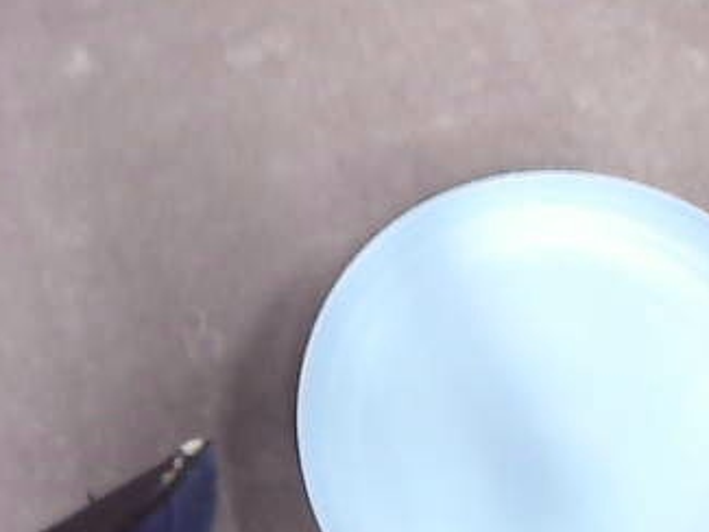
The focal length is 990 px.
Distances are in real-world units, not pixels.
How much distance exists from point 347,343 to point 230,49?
16.5 centimetres

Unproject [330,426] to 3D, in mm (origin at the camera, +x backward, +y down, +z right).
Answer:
(-365, 59, -9)

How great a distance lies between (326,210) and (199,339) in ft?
0.25

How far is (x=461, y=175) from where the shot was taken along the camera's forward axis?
1.418ft

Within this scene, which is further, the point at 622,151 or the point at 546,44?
the point at 546,44

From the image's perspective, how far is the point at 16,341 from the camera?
396 millimetres

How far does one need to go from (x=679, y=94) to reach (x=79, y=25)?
0.915 feet

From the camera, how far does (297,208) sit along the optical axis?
0.42 m

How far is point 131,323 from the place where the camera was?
1.308ft

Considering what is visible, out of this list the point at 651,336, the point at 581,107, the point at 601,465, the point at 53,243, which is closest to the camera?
the point at 601,465

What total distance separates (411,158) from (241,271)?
9.0 cm

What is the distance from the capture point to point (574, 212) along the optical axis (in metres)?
0.41

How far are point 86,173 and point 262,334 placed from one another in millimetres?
107

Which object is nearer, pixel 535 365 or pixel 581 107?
pixel 535 365

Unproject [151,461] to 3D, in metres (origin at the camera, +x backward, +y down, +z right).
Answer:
(-0.371, 0.071, -0.072)

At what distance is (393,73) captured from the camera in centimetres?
46.1

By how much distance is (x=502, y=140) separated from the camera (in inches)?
17.39

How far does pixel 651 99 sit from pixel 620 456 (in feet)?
0.59

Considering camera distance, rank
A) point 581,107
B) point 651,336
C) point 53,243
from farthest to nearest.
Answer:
point 581,107 > point 53,243 > point 651,336

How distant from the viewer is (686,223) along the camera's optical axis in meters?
0.40

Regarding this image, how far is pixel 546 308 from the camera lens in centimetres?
39.6

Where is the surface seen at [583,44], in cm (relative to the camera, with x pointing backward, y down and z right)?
(-47.0, -10.7, 11.0)
